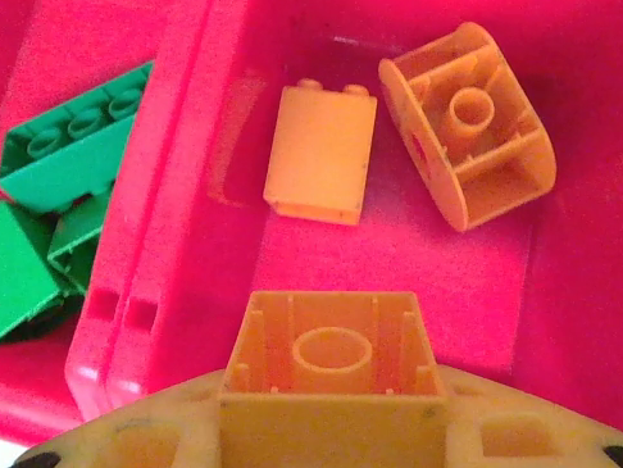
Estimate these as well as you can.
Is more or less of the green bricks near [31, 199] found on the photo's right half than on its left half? less
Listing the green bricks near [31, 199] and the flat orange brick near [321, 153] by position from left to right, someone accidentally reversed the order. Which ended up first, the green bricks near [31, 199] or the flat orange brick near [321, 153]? the flat orange brick
